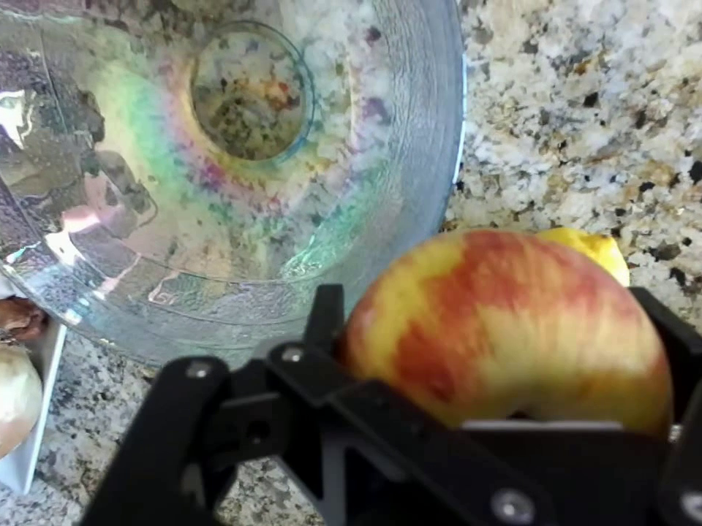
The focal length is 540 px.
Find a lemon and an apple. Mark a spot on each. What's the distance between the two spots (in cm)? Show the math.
Lemon: at (602, 247), depth: about 28.3 cm
Apple: at (496, 327), depth: about 11.3 cm
Gap in the image plane: about 9.6 cm
Depth gap = 28.3 - 11.3 = 17.0 cm
Straight-line distance = sqrt(gap in the image plane^2 + depth gap^2) = sqrt(9.6^2 + 17.0^2) = 19.5 cm
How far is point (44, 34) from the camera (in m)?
0.336
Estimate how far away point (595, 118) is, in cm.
30.1
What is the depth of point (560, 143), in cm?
30.9
